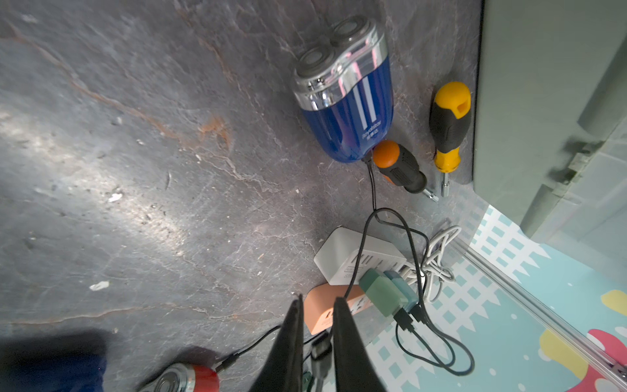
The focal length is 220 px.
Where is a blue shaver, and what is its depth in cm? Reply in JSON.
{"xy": [343, 80], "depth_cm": 10.4}
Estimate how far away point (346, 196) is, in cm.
21.3
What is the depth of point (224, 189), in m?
0.139
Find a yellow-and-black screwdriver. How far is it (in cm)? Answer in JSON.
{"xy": [449, 117], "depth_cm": 18.9}
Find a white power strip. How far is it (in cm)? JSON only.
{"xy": [336, 256], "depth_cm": 22.1}
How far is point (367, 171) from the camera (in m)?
0.209
